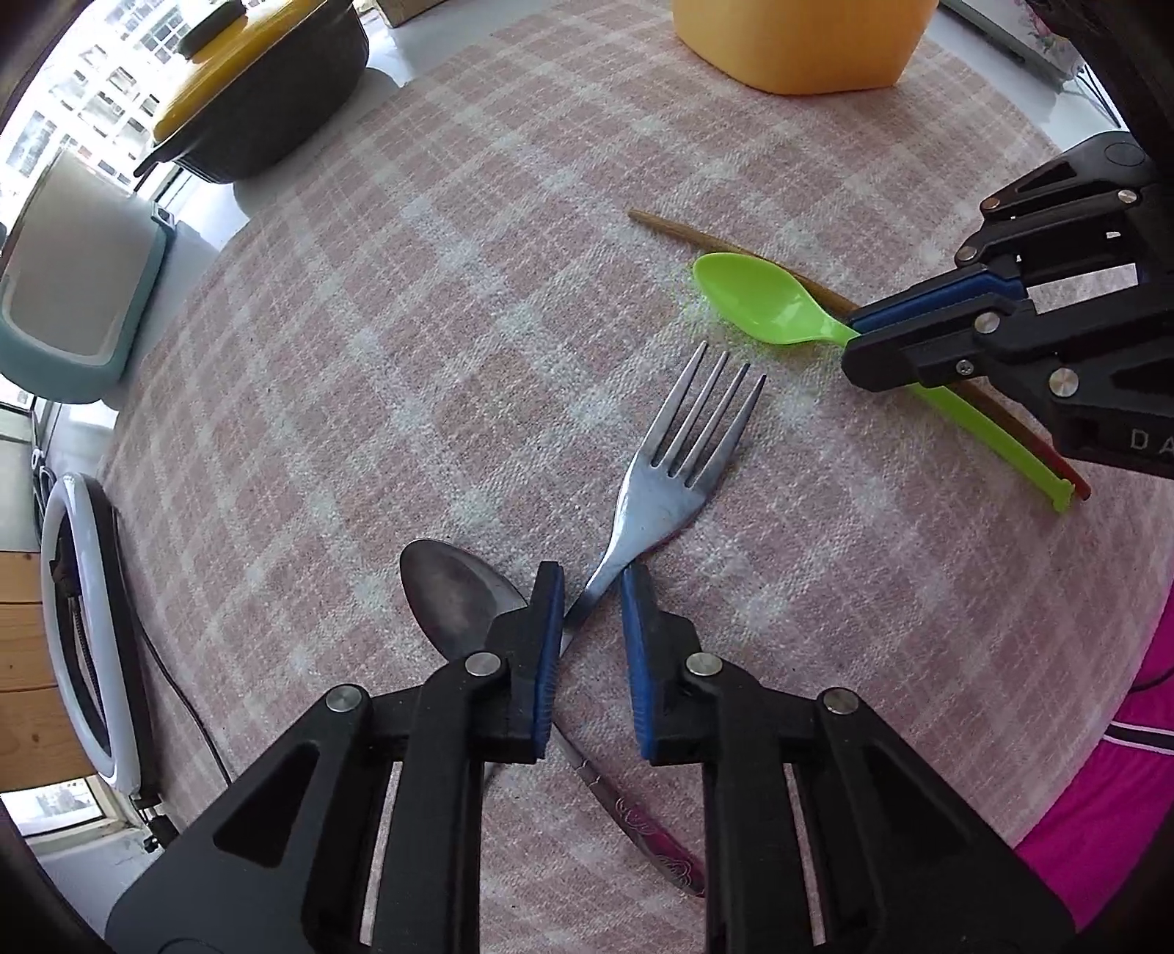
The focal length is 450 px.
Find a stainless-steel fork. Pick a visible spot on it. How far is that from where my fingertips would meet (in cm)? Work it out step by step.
Where the fingertips would meet: pixel (588, 581), depth ≈ 13.1 cm
Stainless-steel fork: pixel (664, 470), depth ≈ 12.9 cm
Forward = object depth - fingertip depth = 12.9 - 13.1 = -0.2 cm
Right of the fingertips ≈ 2.2 cm
Down from the fingertips ≈ -3.3 cm
Straight-line distance = √(forward² + right² + down²) = √((-0.2)² + 2.2² + (-3.3)²) = 4.0 cm
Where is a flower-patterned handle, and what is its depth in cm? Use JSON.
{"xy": [638, 822], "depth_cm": 11.4}
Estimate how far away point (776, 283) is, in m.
0.120
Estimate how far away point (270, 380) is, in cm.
15.6
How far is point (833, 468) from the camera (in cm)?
12.3
